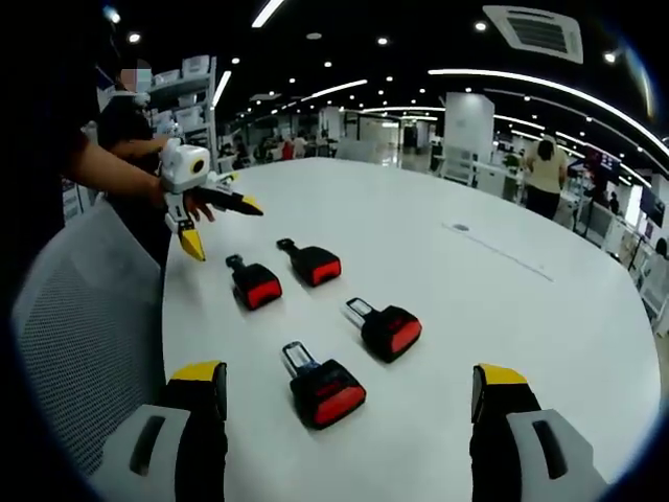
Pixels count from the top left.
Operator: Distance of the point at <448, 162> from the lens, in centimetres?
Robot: Somewhere near 295.9 cm.
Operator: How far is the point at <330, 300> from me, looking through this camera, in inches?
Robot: Close to 11.0 in.
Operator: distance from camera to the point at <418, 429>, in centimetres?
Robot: Maybe 13.8 cm.
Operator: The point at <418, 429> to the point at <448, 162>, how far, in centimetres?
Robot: Around 365.8 cm, point to point.
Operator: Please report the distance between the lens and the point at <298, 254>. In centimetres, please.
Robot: 32.1 cm or so.
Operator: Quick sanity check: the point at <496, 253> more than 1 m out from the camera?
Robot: nope
